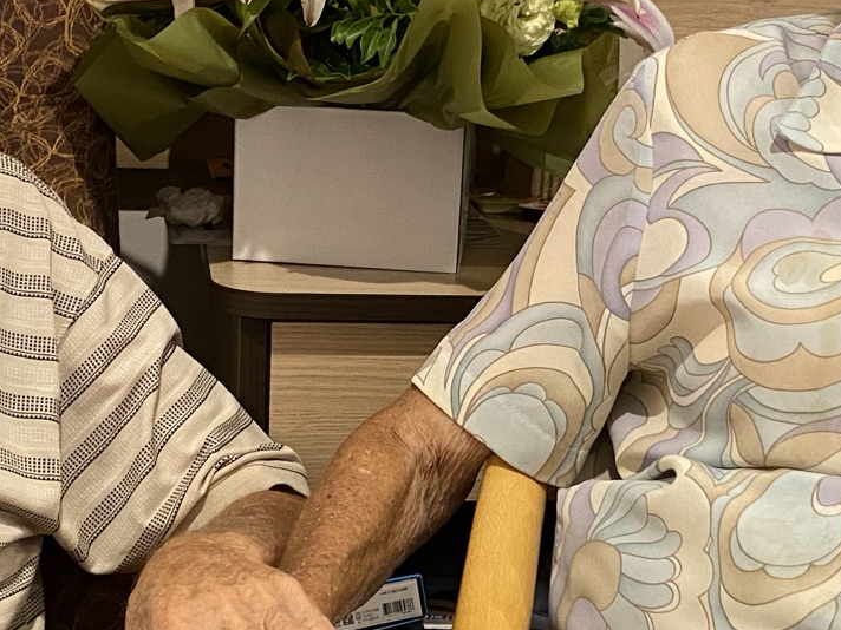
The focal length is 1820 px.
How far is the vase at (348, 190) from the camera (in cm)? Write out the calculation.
Opposite edges: (233, 190), (463, 190)
Real size ≈ 18.3 cm
Size in the image = 463 - 233 = 230 px
Depth = focal length × real size / size in the image = 1820 × 18.3 / 230 = 144.8 cm
